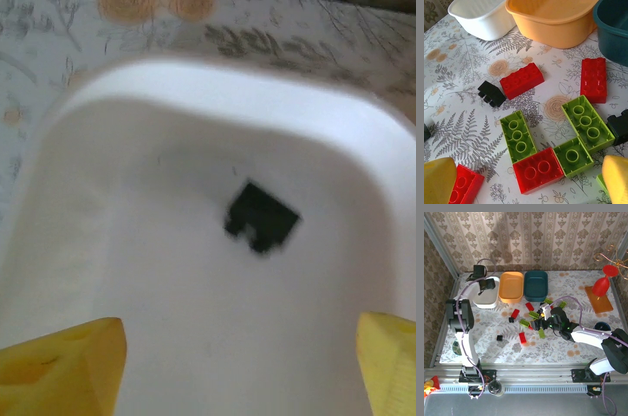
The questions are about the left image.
In this image, the depth of the white tray at [370, 148] is roughly 0.15 m.
In the tool frame, the black lego at [260, 216] is offset from the fingertips by 0.01 m to the right, 0.00 m up and 0.07 m forward.
The horizontal and vertical correction to target the white tray at [370, 148] is 0.06 m to the right and 0.03 m up.
